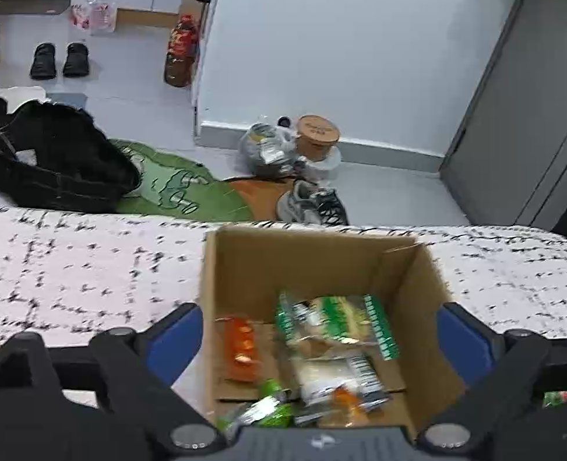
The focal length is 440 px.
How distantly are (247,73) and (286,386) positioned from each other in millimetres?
1162

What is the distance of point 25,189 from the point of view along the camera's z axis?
79.7 cm

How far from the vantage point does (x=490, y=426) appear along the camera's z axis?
6.0 cm

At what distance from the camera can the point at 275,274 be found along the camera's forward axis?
0.310m

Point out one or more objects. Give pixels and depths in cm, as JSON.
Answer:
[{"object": "white packet", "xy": [338, 375], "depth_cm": 28.3}, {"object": "green-and-white packet", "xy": [333, 320], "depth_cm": 29.7}, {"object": "orange packet", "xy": [242, 346], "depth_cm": 29.4}]

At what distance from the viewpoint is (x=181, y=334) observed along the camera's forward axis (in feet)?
0.393

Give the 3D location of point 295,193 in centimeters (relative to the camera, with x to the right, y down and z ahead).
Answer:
(3.0, -9.4, 111.3)

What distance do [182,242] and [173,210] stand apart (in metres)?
0.751

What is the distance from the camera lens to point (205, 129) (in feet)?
4.450

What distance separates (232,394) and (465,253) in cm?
30.2

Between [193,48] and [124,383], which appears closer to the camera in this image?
[124,383]

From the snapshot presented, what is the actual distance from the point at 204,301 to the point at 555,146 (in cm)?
119.7

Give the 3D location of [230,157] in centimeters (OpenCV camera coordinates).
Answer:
(-17.0, -22.9, 135.6)

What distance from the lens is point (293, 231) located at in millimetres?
295

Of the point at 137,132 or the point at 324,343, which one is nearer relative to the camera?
the point at 324,343

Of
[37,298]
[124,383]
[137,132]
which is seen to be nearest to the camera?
[124,383]

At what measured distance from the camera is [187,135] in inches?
55.13

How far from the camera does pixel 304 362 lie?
28.9 cm
